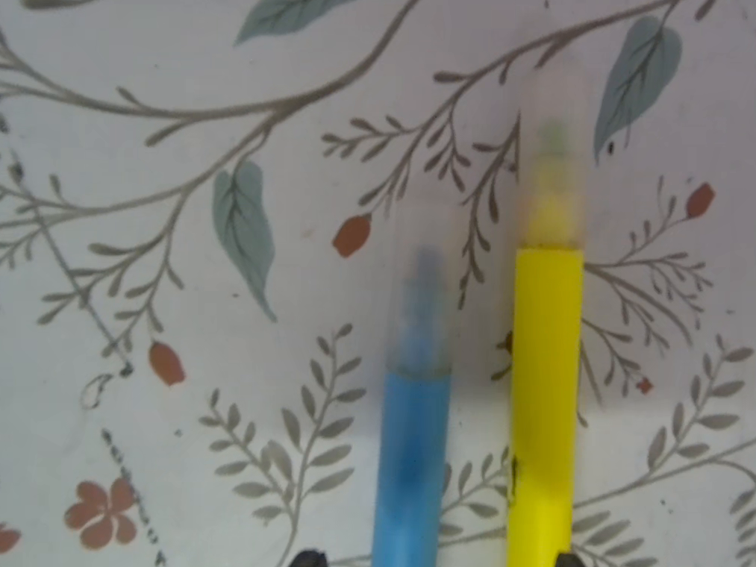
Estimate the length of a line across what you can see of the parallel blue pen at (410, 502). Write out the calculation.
Real size ≈ 1.5 cm
Edge pixels: (376, 500), (441, 505)
Size in pixels = sqrt((441 - 376)^2 + (505 - 500)^2) = 65 px
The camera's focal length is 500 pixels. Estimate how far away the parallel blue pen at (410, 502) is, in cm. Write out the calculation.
Depth = focal length * real size / size in pixels = 500 * 1.5 / 65 = 11.5 cm
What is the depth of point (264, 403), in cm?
11.7
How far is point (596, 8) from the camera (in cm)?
11.5
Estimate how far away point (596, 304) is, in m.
0.123
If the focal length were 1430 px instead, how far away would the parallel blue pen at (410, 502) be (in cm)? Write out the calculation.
Depth = focal length * real size / size in pixels = 1430 * 1.5 / 65 = 33.0 cm
